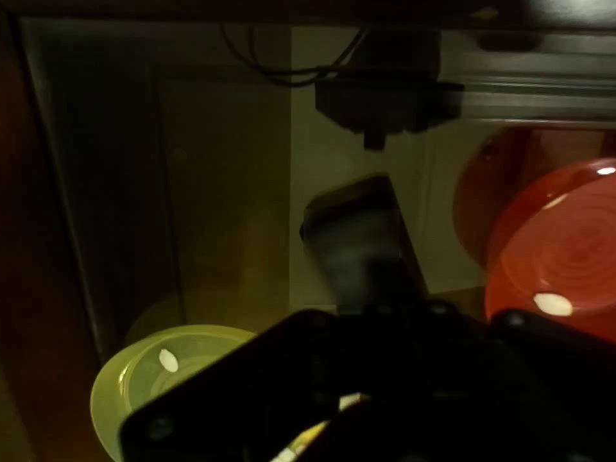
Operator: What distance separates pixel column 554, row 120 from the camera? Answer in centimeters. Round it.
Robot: 30
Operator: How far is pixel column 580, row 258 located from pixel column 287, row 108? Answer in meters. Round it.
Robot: 0.20
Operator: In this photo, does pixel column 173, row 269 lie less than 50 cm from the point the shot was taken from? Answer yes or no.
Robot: Yes.
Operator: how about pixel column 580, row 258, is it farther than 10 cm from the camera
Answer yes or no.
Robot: Yes.
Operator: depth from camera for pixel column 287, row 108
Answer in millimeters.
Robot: 329
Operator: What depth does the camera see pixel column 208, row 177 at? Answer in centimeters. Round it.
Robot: 36
